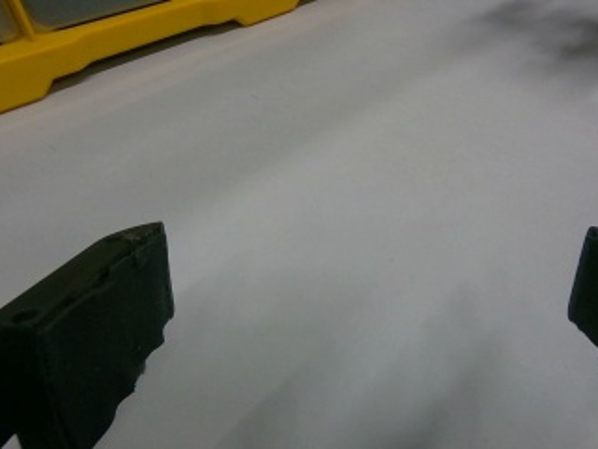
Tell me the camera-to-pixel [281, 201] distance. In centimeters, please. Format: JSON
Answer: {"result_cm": 18.2}
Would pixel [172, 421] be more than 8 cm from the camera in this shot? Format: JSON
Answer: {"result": true}
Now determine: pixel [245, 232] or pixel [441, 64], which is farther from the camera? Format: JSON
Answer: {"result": "pixel [441, 64]"}
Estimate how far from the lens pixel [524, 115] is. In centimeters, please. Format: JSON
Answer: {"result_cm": 23.2}
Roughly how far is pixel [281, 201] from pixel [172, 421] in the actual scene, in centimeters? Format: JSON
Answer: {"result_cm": 9.5}
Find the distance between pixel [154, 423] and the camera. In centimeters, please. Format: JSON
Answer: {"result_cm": 12.1}
